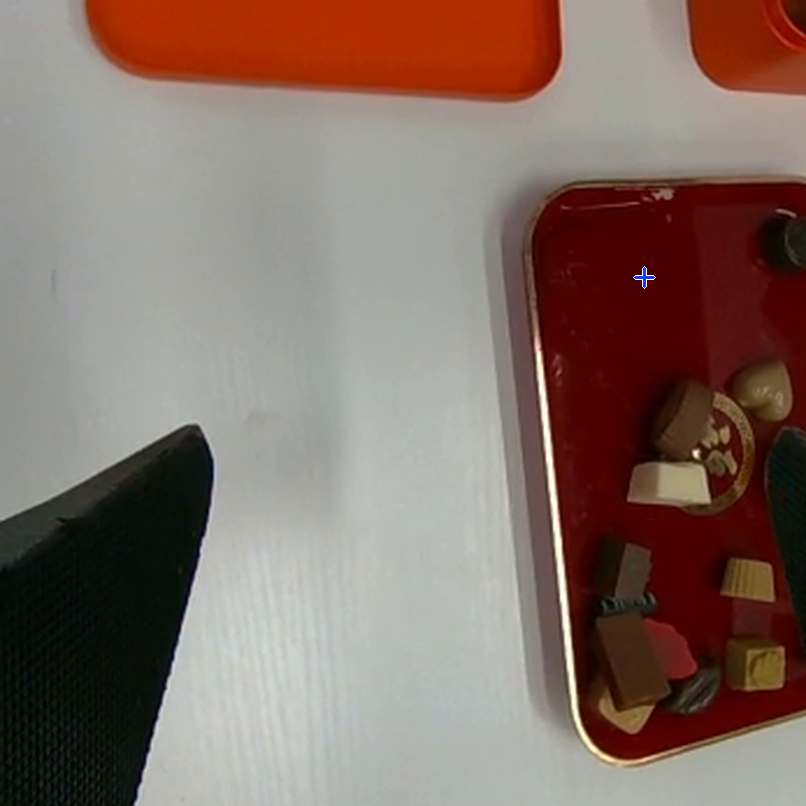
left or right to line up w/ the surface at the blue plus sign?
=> right
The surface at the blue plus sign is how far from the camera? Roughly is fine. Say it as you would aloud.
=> forty centimetres
